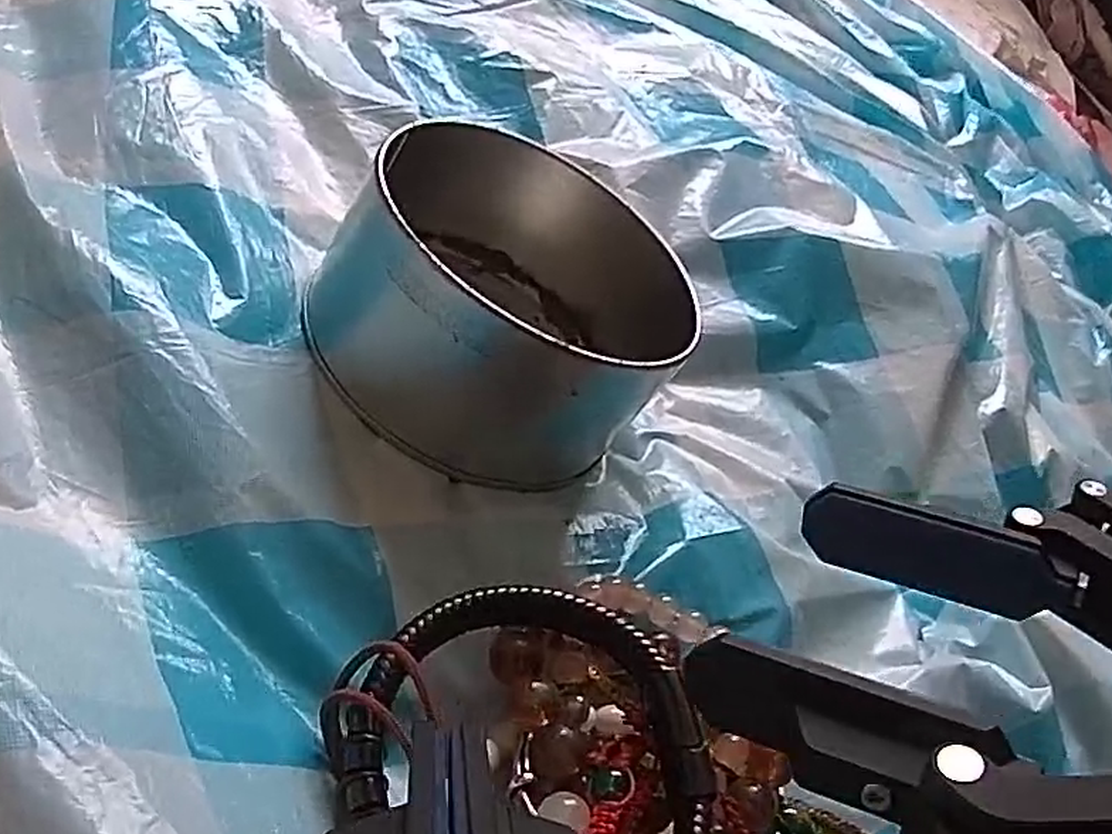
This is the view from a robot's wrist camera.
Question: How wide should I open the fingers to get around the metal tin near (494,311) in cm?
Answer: For the metal tin near (494,311), the width is 8.8 cm.

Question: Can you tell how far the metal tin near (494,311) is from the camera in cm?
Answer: The photo places the metal tin near (494,311) at a depth of 18.8 cm.

